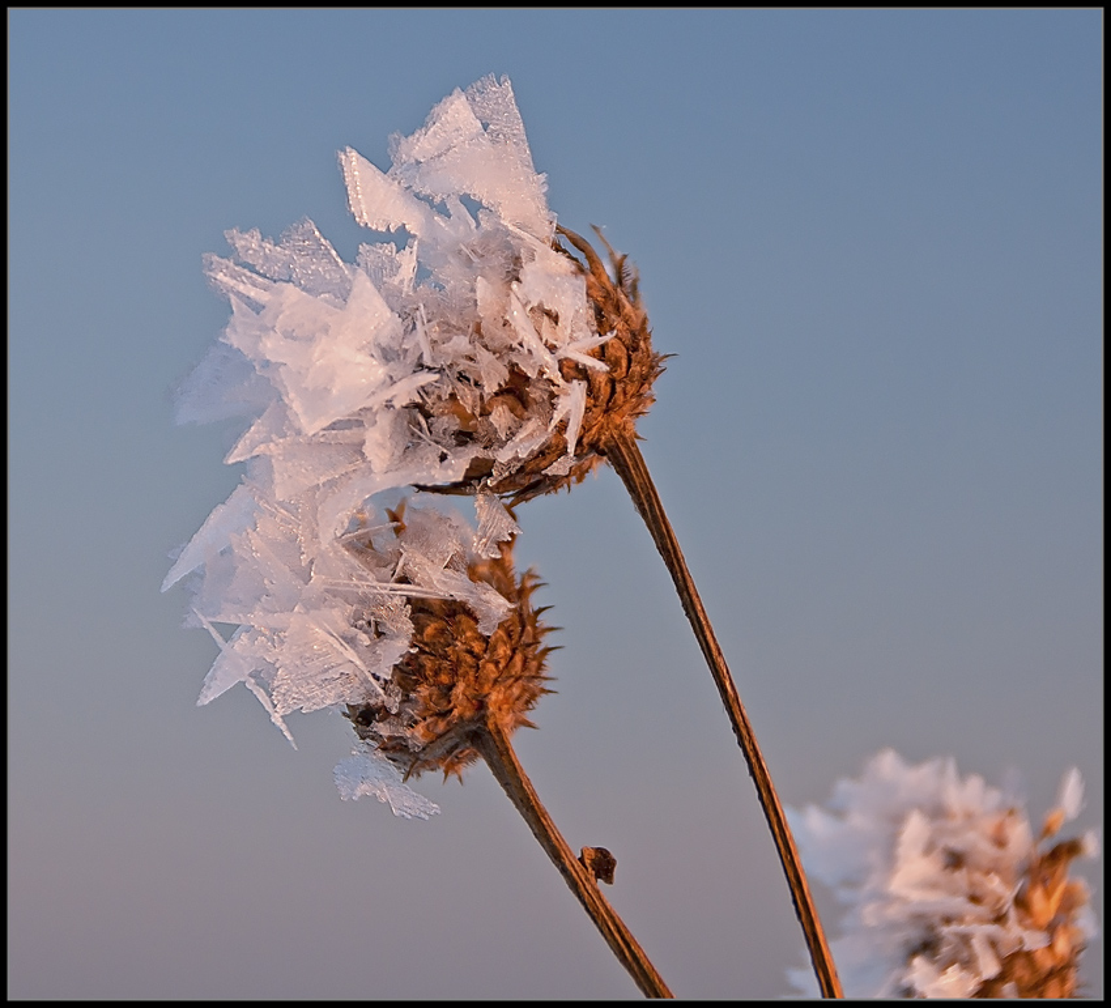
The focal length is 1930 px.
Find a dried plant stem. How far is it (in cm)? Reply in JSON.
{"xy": [727, 688], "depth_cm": 14.9}
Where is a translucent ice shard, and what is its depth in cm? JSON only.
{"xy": [381, 785], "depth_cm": 15.5}
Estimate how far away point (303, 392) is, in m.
0.136
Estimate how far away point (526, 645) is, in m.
0.153
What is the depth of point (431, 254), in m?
0.143
